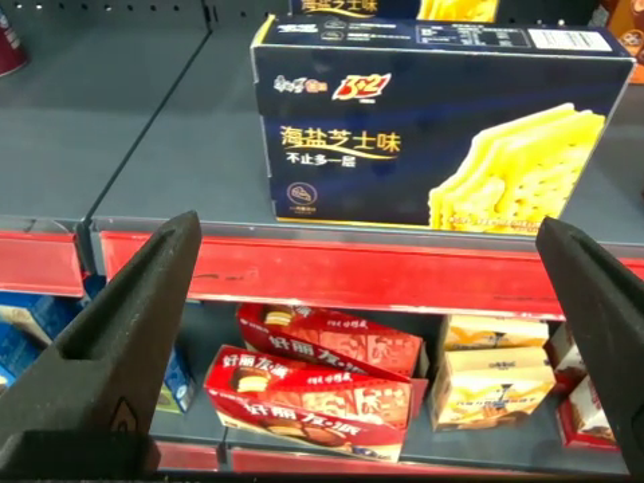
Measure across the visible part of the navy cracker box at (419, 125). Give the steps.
Real span ≈ 15.2 cm
Edge pixels: (261, 118), (600, 133)
Span in pixels = √((600 − 261)² + (133 − 118)²) = 339 px
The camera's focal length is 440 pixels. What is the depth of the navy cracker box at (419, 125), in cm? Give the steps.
Depth = focal length × real span ÷ span in pixels = 440 × 15.2 ÷ 339 = 19.7 cm
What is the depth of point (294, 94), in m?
0.192
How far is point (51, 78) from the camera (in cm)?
36.7
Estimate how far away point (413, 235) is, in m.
0.238
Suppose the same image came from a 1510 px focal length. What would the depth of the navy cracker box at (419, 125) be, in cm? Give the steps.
Depth = focal length × real span ÷ span in pixels = 1510 × 15.2 ÷ 339 = 67.7 cm
